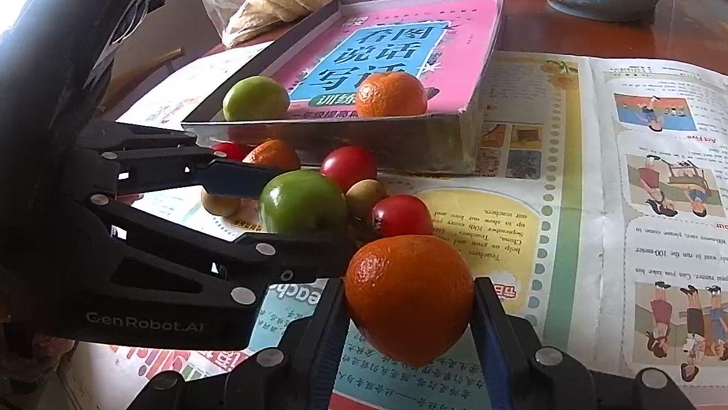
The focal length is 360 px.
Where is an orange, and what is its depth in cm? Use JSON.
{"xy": [409, 295], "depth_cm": 10.0}
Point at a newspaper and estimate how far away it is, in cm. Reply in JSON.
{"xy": [682, 206], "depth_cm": 15.6}
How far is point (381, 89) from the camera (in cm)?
20.0
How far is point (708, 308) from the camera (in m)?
0.115
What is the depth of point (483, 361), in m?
0.095
